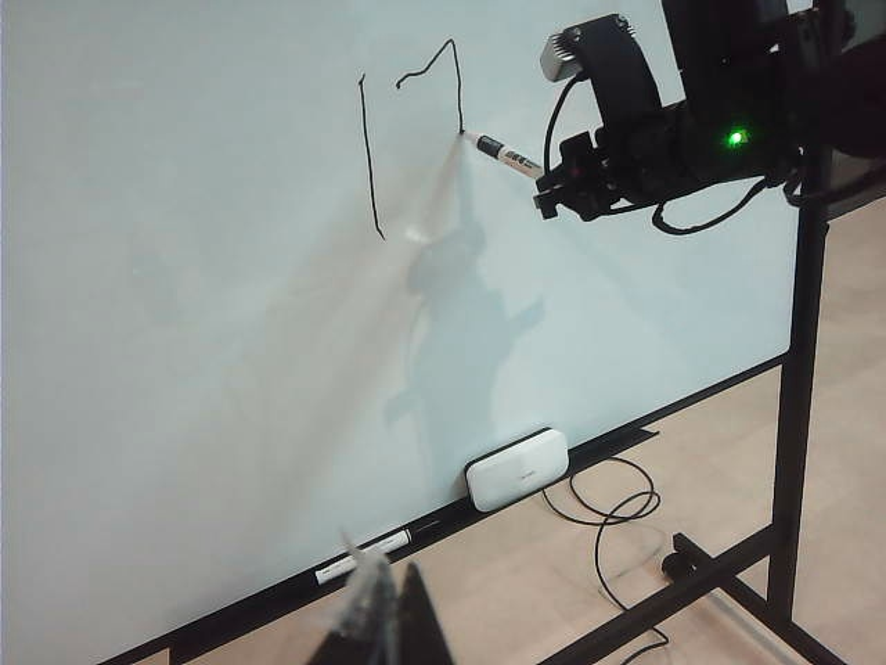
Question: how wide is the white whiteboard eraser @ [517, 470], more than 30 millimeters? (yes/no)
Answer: Yes.

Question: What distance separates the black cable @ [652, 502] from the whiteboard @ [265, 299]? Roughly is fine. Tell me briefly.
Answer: ~1363 millimeters

